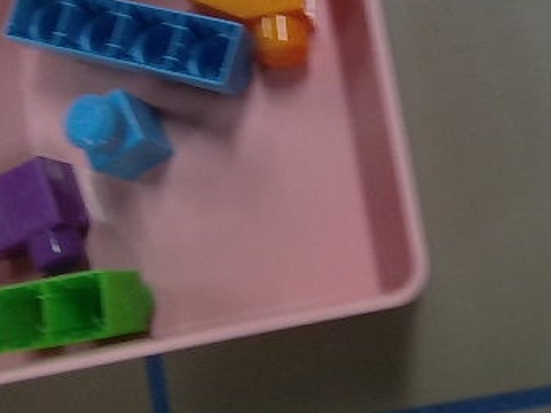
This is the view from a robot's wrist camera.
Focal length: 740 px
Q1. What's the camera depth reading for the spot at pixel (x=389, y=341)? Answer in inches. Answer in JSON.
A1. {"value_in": 14.5}

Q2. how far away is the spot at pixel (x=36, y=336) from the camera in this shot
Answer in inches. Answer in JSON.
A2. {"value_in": 15.0}

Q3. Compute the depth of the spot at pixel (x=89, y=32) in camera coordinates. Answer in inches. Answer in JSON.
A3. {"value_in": 15.6}

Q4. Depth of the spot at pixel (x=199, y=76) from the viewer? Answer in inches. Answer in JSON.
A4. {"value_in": 14.8}

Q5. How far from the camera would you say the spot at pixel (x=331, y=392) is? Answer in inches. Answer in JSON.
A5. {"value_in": 14.7}

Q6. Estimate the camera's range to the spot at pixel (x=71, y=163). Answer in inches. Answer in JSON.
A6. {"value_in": 16.9}

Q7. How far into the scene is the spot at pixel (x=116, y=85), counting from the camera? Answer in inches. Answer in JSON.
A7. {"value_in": 16.8}

